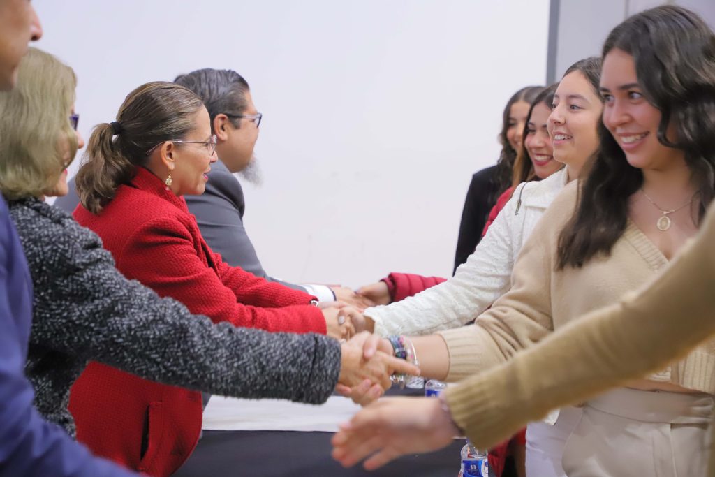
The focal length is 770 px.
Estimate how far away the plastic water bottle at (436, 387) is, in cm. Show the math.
Edges: (424, 386), (446, 386)
True span: about 7.5 cm
Span in the image = 446 - 424 = 22 px
Distance from the camera = focal length * true span / span in the image = 770 * 7.5 / 22 = 262.5 cm
